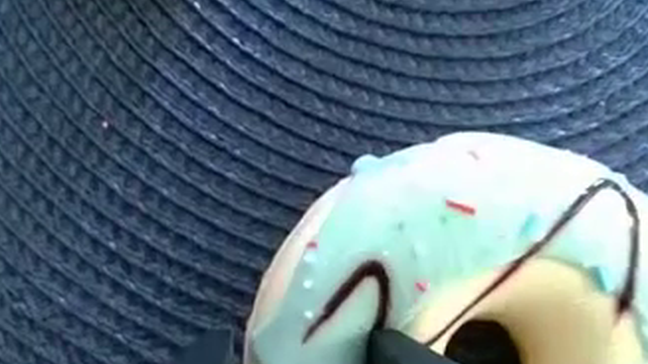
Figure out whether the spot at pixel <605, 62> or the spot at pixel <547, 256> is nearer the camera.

spot at pixel <547, 256>

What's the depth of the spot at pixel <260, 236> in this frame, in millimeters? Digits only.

126

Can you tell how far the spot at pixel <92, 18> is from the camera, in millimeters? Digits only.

132

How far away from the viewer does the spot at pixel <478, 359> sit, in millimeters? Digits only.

120

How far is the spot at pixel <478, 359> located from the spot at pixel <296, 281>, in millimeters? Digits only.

40

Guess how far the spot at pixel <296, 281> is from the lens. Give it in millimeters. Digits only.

103

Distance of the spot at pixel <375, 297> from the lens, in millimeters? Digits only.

104

